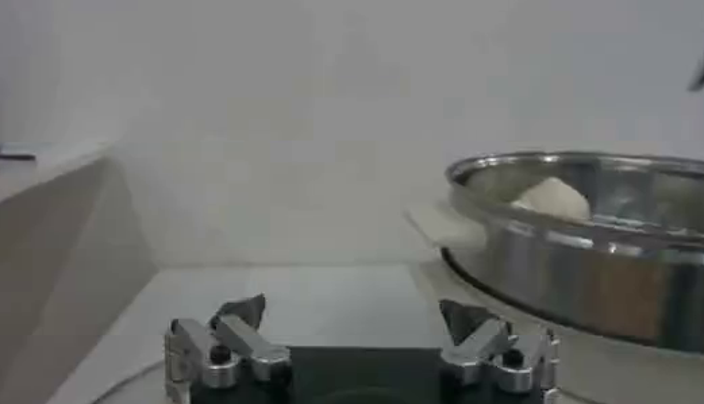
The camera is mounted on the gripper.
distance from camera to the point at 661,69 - 67.4 centimetres.
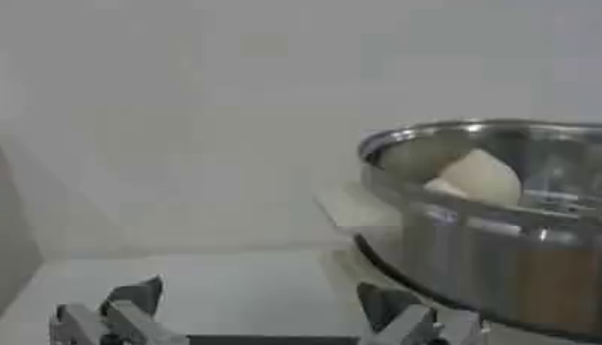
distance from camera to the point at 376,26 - 68.0 centimetres.
